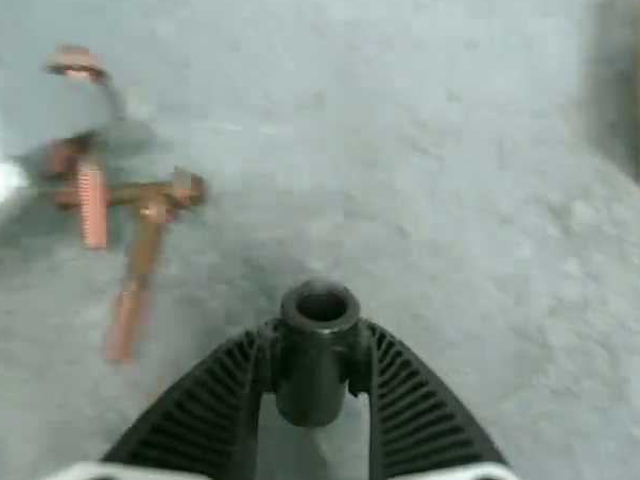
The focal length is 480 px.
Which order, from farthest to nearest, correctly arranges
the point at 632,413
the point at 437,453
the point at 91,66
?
the point at 91,66 → the point at 632,413 → the point at 437,453

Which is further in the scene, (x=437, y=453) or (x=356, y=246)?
(x=356, y=246)

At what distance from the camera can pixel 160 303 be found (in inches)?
7.90

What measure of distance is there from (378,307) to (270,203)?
74mm

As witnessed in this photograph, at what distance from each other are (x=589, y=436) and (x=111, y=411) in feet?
0.538

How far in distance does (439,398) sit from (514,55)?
24.0 centimetres

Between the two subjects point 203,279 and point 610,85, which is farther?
point 610,85

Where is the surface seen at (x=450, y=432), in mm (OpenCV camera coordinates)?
(24, 35, 86)

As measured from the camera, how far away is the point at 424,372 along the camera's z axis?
0.102 meters

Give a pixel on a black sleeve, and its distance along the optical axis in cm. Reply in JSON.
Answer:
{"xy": [318, 341], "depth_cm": 11.1}

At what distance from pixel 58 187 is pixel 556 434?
0.244 m

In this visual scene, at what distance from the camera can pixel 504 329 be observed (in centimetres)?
17.7

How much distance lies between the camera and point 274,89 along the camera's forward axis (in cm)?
27.5

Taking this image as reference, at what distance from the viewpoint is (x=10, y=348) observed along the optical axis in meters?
0.196

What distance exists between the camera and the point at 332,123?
0.831 feet

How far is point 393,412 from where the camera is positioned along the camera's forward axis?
3.61 inches

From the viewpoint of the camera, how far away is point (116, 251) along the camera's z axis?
0.718ft

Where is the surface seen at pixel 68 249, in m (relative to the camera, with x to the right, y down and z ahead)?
(-0.114, 0.004, 0.223)
